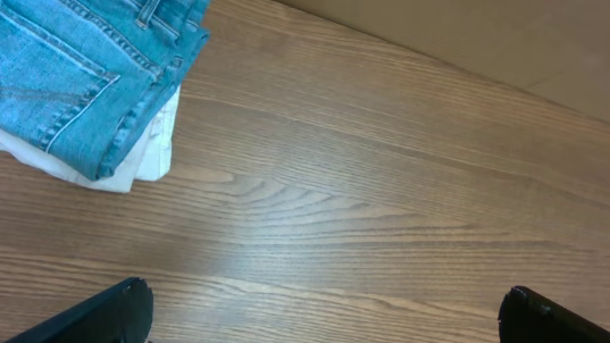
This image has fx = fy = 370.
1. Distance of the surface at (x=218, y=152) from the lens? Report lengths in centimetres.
Approx. 46.5 cm
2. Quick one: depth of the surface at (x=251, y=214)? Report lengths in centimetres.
Approx. 46.4 cm
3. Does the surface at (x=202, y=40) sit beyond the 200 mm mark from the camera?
Yes
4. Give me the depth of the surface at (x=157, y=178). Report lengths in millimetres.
Approx. 428 mm
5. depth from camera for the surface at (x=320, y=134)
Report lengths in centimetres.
Approx. 50.8 cm
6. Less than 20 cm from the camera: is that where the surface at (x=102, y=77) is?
No
